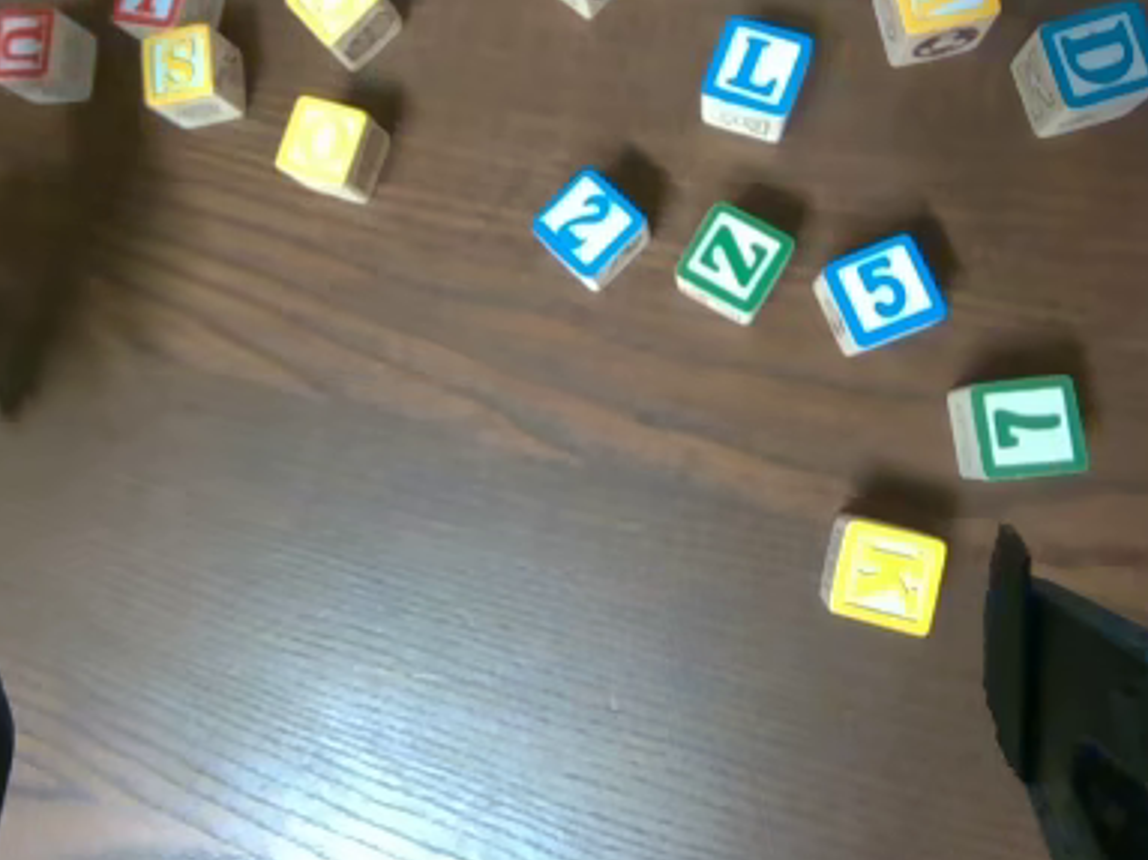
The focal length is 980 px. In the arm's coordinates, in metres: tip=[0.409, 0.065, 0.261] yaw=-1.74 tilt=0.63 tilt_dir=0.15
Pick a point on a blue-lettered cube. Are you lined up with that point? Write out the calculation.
Blue-lettered cube: pixel (588, 229)
Going straight down, the gripper lands at: (631, 549)
Offset right in the image ≈ -0.010 m
Offset up in the image ≈ 0.110 m
Image right, in the arm's axes = (cos(yaw), sin(yaw)) = (cos(-1.74), sin(-1.74)) = (-0.168, -0.986)
Image up, in the arm's axes = (-sin(yaw), cos(yaw)) = (0.986, -0.168)
Move = offset right * image right + offset up * image up = -0.010 * (-0.168, -0.986) + 0.110 * (0.986, -0.168) = (0.110, -0.009) m
Goal = tip + move = (0.409, 0.065) + (0.110, -0.009) = (0.519, 0.056) m
Length of the move = sqrt(0.110^2 + (-0.009)^2) = 0.110 m
Lined up (within 0.02 m)? 0.110 >= 0.02, so no
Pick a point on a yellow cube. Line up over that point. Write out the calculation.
Yellow cube: pixel (882, 567)
Going straight down, the gripper lands at: (631, 549)
Offset right in the image ≈ 0.081 m
Offset up in the image ≈ -0.003 m
Image right, in the arm's axes = (cos(yaw), sin(yaw)) = (cos(-1.74), sin(-1.74)) = (-0.168, -0.986)
Image up, in the arm's axes = (-sin(yaw), cos(yaw)) = (0.986, -0.168)
Move = offset right * image right + offset up * image up = 0.081 * (-0.168, -0.986) + (-0.003) * (0.986, -0.168) = (-0.017, -0.079) m
Goal = tip + move = (0.409, 0.065) + (-0.017, -0.079) = (0.392, -0.014) m
Length of the move = sqrt((-0.017)^2 + (-0.079)^2) = 0.081 m
Lined up to begin with (within 0.02 m)? 0.081 >= 0.02, so no
